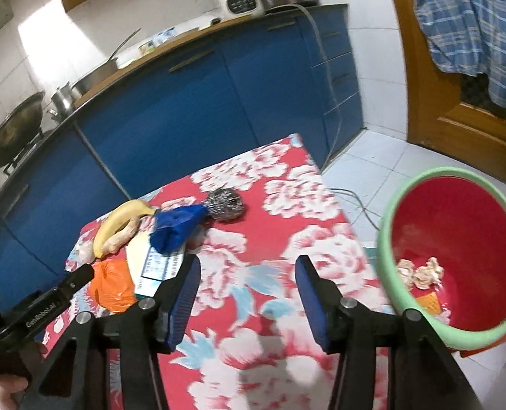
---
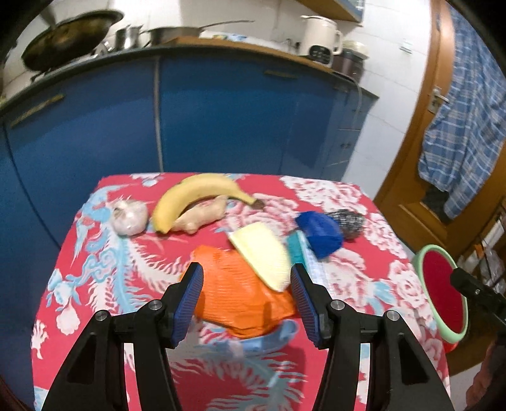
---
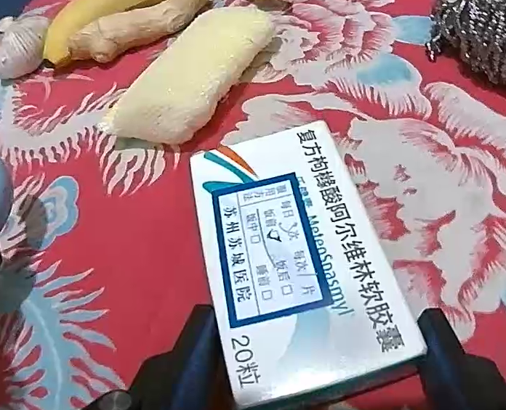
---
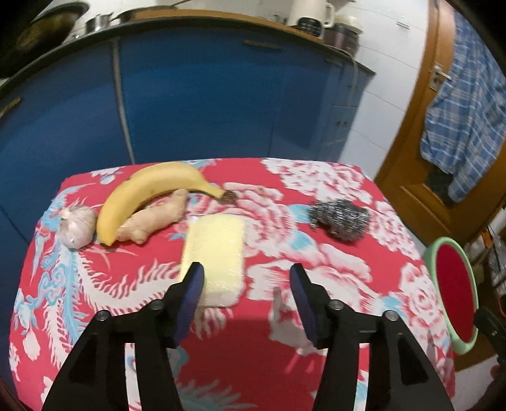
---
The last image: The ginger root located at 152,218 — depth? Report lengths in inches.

About 6.9 inches

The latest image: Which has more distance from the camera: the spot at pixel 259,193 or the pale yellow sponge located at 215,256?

The spot at pixel 259,193

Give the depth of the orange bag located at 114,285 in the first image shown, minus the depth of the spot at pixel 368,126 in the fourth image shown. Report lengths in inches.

-28.1 inches

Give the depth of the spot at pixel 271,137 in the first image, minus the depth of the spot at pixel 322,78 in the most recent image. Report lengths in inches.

9.6 inches

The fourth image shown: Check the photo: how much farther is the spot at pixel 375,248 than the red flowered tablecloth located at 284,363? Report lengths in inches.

About 3.3 inches

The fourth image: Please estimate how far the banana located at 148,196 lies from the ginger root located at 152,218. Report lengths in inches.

About 1.5 inches

